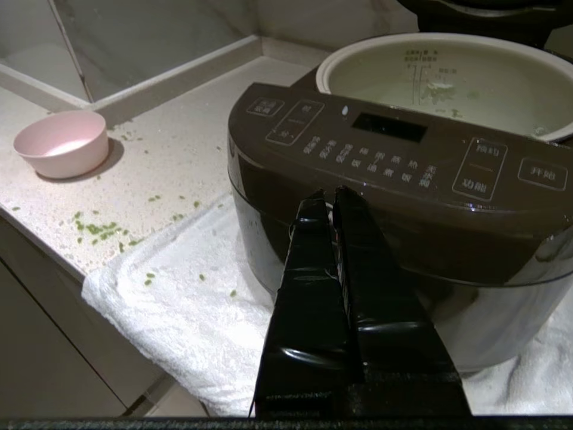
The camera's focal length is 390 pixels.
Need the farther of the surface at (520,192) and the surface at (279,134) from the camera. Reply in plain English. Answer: Between the surface at (520,192) and the surface at (279,134), the object deeper in the scene is the surface at (279,134).
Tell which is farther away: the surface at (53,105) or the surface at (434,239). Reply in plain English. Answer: Of the surface at (53,105) and the surface at (434,239), the camera is farther from the surface at (53,105).
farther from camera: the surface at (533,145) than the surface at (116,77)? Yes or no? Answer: No.
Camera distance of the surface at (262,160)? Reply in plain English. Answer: From the lens, the surface at (262,160) is about 23.0 centimetres away.
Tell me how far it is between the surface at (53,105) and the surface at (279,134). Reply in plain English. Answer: A straight line from the surface at (53,105) to the surface at (279,134) would be 61.9 centimetres long.
